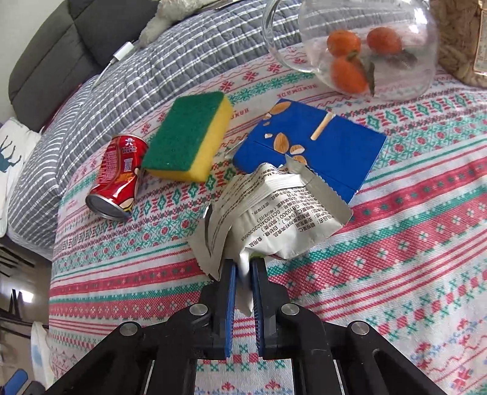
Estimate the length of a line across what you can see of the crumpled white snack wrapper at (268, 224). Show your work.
True size ≈ 5.5 cm
Opposite edges: (245, 175), (285, 260)
Size in the image = √((285 - 245)² + (260 - 175)²) = 94 px
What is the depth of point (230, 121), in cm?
19.4
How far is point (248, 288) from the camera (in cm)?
11.2
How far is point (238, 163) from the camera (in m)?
0.149
